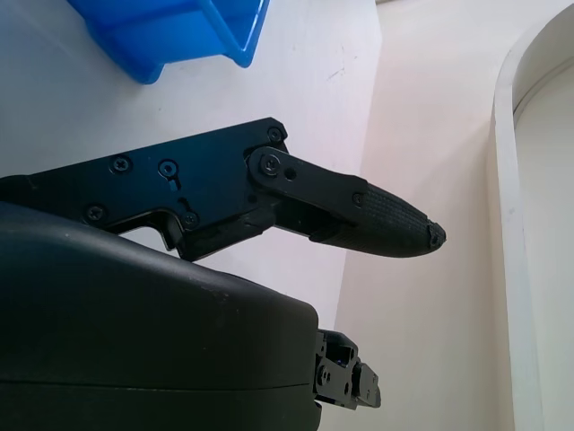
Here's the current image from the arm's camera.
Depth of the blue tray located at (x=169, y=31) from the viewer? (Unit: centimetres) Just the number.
16.2

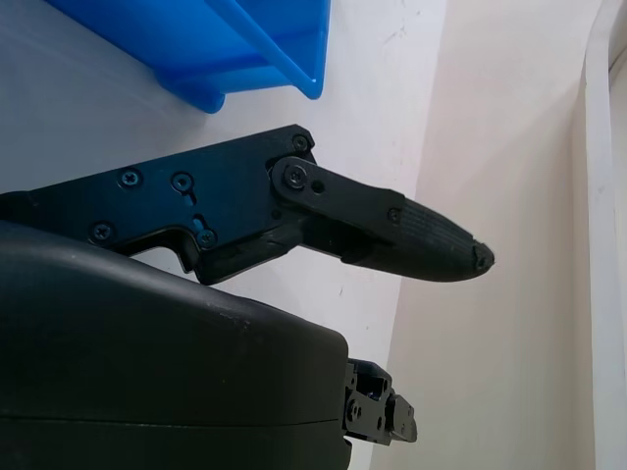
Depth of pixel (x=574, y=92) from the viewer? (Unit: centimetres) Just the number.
69.3

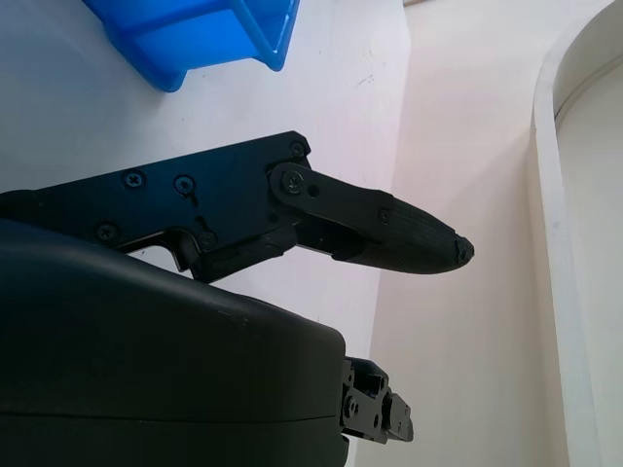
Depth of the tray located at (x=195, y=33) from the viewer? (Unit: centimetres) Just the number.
16.3

